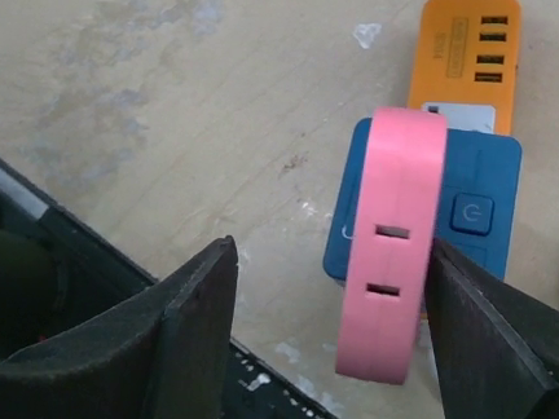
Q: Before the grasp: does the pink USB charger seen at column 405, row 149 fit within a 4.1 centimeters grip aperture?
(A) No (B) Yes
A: B
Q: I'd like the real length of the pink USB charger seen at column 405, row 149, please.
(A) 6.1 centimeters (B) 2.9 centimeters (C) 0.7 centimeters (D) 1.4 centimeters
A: A
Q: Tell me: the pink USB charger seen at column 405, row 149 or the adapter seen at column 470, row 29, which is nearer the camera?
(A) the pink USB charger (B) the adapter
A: A
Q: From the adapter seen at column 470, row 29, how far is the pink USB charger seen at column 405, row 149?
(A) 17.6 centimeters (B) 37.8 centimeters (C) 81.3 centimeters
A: A
